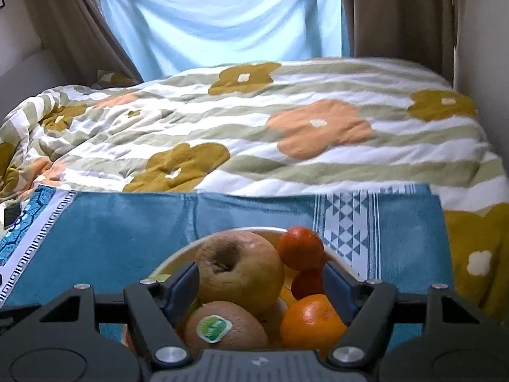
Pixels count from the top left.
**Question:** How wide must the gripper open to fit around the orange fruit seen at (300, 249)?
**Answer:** about 3.7 cm

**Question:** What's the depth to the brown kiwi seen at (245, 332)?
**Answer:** about 16.9 cm

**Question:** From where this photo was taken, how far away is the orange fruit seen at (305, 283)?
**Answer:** about 23.0 cm

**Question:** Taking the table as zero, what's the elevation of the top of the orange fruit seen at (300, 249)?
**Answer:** about 5.4 cm

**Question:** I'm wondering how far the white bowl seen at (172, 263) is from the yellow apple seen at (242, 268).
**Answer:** about 8.9 cm

